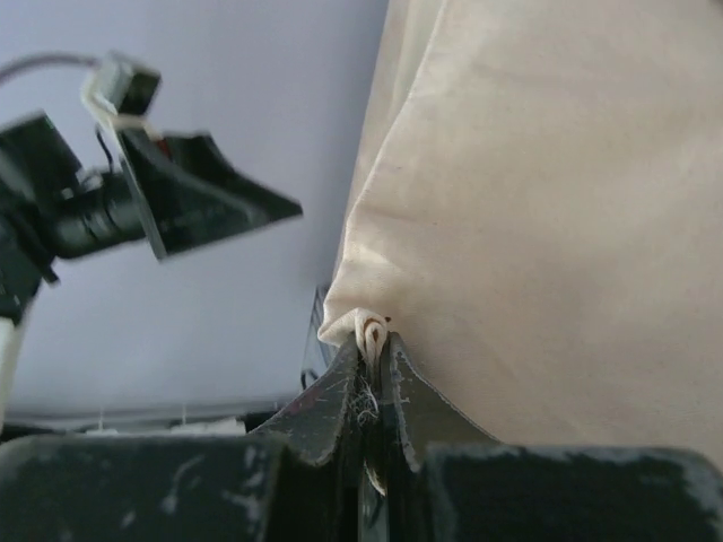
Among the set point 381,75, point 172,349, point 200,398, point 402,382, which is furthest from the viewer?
point 200,398

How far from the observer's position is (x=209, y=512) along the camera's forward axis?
31mm

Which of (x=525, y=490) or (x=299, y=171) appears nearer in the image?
(x=525, y=490)

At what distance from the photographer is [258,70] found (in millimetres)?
654

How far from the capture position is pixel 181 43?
616 millimetres

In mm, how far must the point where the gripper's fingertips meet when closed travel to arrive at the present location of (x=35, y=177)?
371

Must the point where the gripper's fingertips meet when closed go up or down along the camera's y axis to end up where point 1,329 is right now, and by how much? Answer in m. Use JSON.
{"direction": "down", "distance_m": 0.028}

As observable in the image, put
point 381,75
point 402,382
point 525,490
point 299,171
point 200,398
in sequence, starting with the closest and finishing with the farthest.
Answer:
point 525,490, point 402,382, point 381,75, point 299,171, point 200,398

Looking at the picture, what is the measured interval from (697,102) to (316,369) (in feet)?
2.528

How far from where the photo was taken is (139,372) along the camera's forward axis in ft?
2.899

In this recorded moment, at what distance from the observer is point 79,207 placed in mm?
409

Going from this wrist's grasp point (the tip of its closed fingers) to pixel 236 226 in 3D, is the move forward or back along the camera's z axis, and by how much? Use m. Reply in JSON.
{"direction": "forward", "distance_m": 0.222}

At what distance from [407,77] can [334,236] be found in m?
0.353

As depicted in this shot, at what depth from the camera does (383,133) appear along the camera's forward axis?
59.4cm

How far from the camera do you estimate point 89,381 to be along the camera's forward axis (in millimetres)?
867

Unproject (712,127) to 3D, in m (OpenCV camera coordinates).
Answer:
(0.150, -0.062, 0.198)

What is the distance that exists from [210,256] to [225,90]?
0.263m

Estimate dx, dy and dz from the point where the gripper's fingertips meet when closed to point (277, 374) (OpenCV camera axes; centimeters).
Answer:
(-17.0, 18.3, 82.7)

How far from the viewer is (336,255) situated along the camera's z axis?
0.857 m

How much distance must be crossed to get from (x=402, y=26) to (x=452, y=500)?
592 millimetres

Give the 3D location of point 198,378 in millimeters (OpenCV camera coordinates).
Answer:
(-304, 202, 928)

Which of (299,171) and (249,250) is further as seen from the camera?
(249,250)

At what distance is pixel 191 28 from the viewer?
60.9cm

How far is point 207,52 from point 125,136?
325 millimetres

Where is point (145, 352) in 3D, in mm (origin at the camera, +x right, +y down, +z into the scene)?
(-373, 142, 865)

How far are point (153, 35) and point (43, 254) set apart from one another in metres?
0.328

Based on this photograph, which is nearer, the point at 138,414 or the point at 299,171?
the point at 299,171
